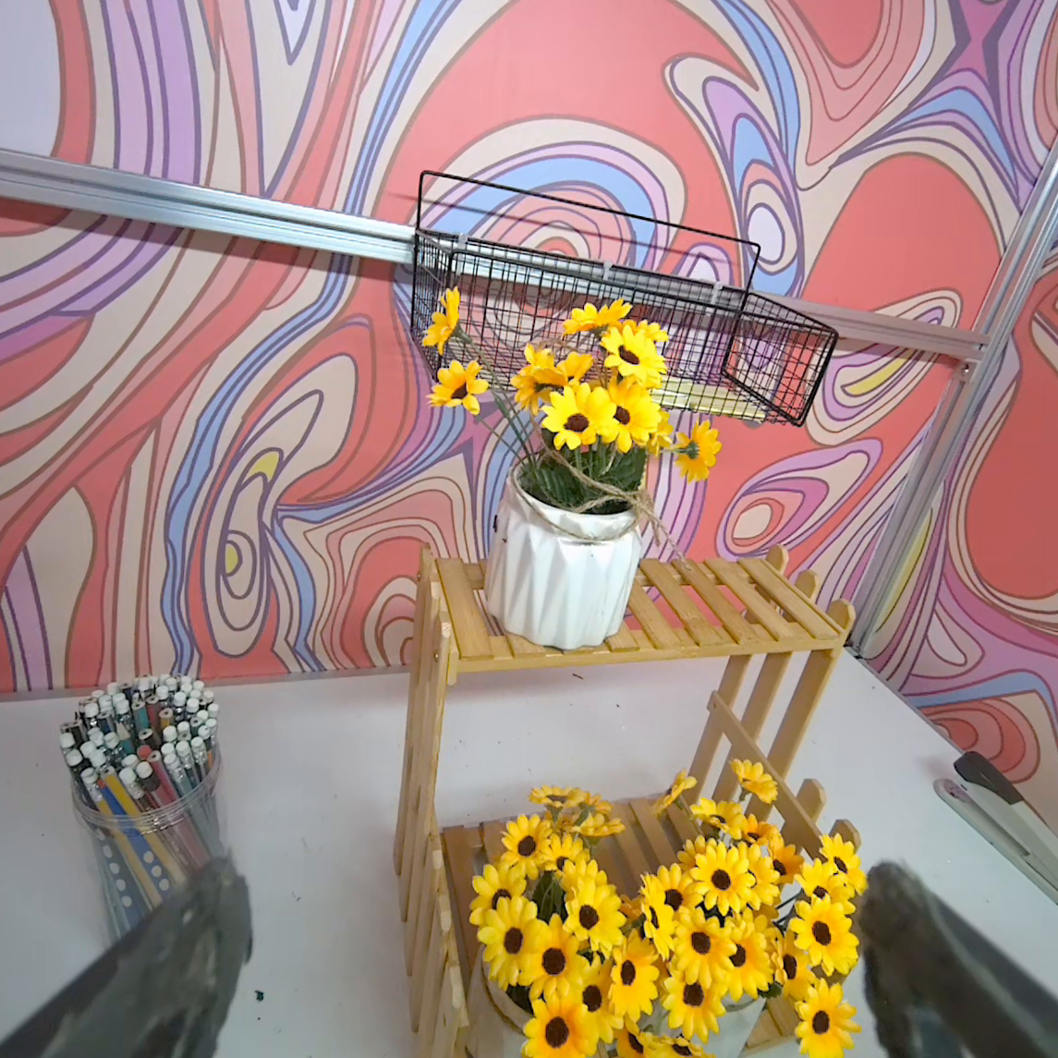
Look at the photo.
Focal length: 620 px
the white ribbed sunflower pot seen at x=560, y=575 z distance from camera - 34.3 centimeters
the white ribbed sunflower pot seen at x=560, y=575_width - 8.5 centimeters
